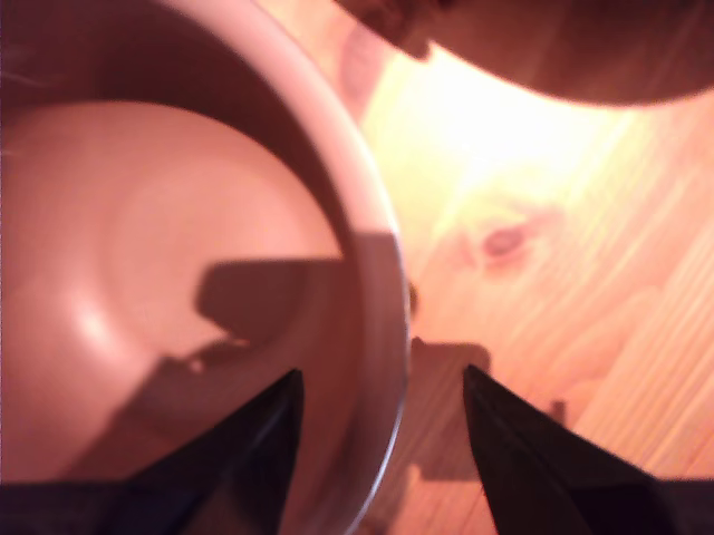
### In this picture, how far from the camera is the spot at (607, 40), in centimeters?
about 20.3 cm

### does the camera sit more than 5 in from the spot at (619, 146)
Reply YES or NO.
YES

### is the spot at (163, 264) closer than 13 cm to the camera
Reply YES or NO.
NO

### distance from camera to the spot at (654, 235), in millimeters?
about 210 mm

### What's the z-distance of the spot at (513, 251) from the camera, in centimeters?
about 21.7 cm

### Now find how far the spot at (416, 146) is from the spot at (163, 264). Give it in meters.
about 0.118 m

